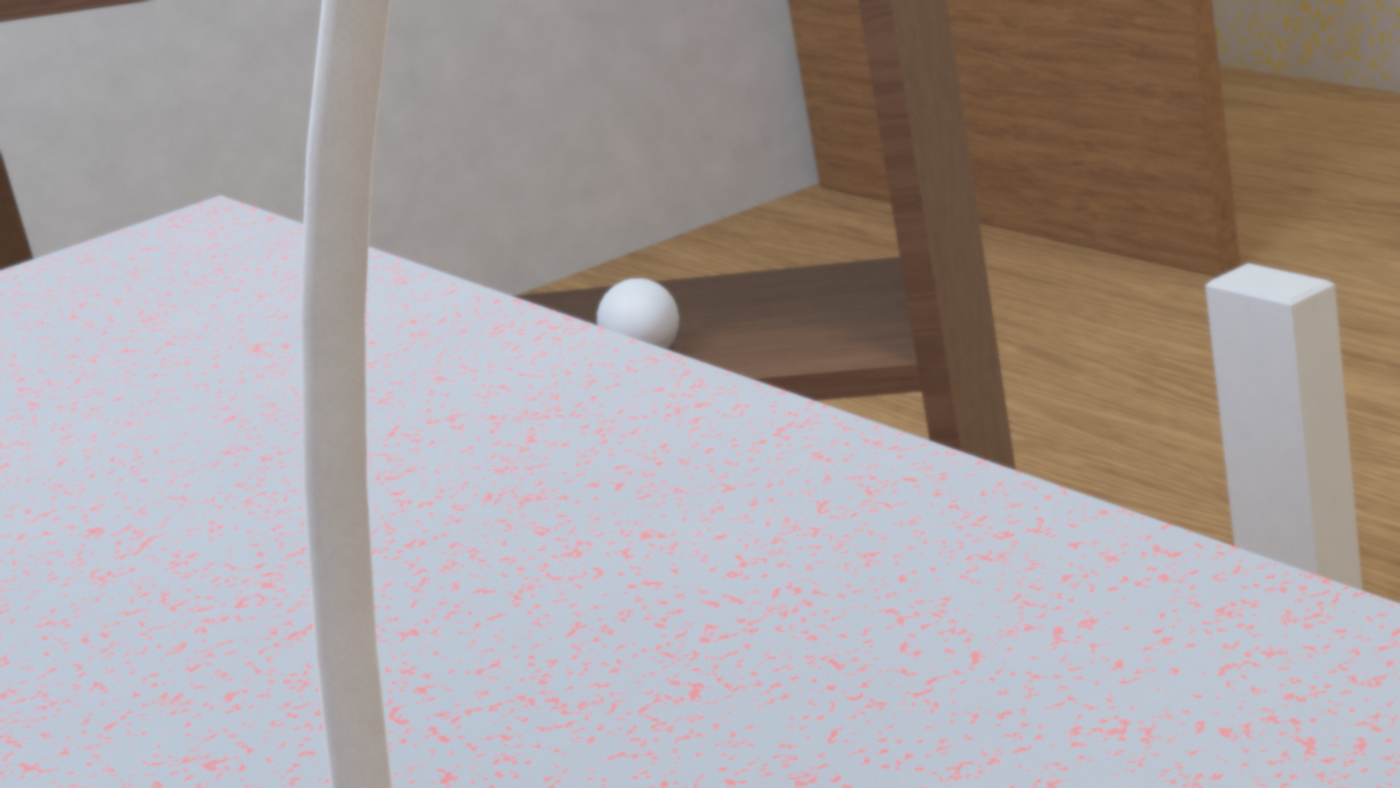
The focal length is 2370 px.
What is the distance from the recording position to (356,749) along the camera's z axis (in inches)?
12.29

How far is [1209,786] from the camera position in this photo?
0.504m

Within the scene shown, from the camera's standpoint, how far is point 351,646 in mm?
308

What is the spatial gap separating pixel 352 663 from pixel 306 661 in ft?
1.111

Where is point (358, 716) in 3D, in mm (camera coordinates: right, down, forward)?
(-45, 42, 311)

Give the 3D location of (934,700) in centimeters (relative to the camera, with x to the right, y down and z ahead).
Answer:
(5.5, 7.2, 55.8)

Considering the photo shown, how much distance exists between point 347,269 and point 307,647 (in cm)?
37.0

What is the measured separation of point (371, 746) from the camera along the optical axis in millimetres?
313

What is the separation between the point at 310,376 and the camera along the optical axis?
11.70 inches

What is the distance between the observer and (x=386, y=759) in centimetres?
31.6

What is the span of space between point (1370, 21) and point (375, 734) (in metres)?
3.496

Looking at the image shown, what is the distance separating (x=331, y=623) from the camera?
30.6 cm

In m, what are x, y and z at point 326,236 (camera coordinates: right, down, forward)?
(-0.046, -0.019, 0.291)

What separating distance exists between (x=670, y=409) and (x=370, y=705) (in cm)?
45.2

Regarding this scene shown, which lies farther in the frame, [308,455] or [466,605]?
[466,605]

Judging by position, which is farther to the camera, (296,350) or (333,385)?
(296,350)

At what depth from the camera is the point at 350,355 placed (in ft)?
0.973

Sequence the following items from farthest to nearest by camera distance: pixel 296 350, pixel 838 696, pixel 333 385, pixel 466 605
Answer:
1. pixel 296 350
2. pixel 466 605
3. pixel 838 696
4. pixel 333 385

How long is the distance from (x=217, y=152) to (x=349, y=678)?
295.4cm

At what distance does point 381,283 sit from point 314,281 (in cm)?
65.4

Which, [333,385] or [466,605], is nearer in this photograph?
[333,385]

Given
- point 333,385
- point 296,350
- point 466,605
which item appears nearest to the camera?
point 333,385

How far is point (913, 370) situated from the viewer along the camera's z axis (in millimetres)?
1348
